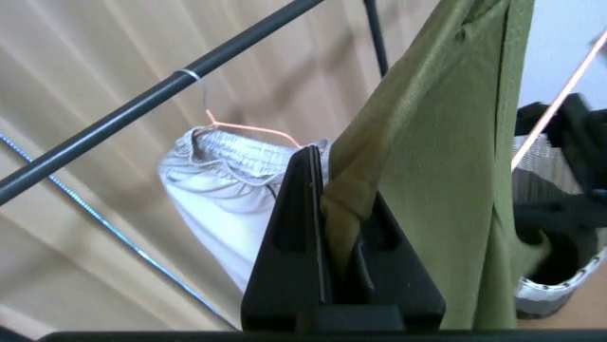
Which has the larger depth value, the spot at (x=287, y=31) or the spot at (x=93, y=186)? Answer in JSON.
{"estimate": "spot at (x=287, y=31)"}
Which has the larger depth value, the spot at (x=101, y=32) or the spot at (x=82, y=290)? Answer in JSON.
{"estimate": "spot at (x=82, y=290)"}
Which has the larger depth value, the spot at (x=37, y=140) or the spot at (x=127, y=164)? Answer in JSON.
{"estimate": "spot at (x=127, y=164)"}
